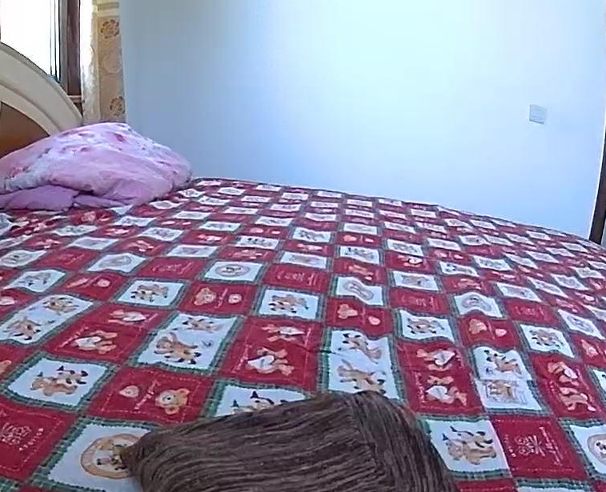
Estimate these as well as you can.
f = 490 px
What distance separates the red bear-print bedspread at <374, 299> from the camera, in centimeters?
70.9 centimeters, roughly.
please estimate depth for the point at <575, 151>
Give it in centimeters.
It's roughly 229.0 centimeters from the lens.
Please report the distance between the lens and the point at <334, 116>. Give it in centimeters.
233.8 centimeters or so.
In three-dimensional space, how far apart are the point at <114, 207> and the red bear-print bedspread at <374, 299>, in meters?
roughly 0.693 meters
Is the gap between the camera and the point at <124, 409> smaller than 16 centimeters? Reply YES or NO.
NO
